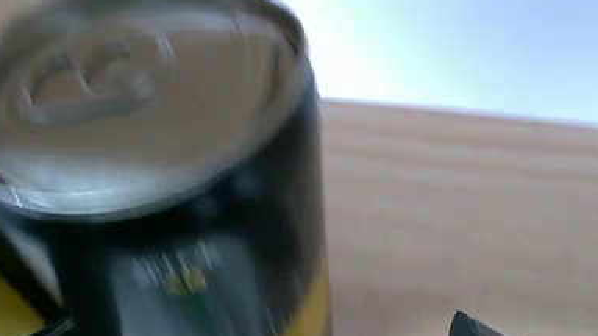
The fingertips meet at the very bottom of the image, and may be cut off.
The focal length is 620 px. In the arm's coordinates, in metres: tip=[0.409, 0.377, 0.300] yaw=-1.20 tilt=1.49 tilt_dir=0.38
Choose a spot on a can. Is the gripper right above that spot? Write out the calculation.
Can: pixel (131, 128)
Going straight down, the gripper lands at: (270, 330)
Error right in the picture: about -0.007 m
Error up in the picture: about -0.008 m (as if seen from straight overhead; perspective puts the point's pixel above the landing spot)
Picture right, in the arm's axes = (cos(yaw), sin(yaw)) = (cos(-1.20), sin(-1.20)) = (0.362, -0.932)
Picture up, in the arm's axes = (-sin(yaw), cos(yaw)) = (0.932, 0.362)
Move = error right * picture right + error up * picture up = -0.007 * (0.362, -0.932) + (-0.008) * (0.932, 0.362) = (-0.010, 0.004) m
Target = tip + move = (0.409, 0.377) + (-0.010, 0.004) = (0.399, 0.381) m
Length of the move = sqrt((-0.010)^2 + 0.004^2) = 0.011 m
Lined up (within 0.02 m)? 0.011 < 0.02, so yes
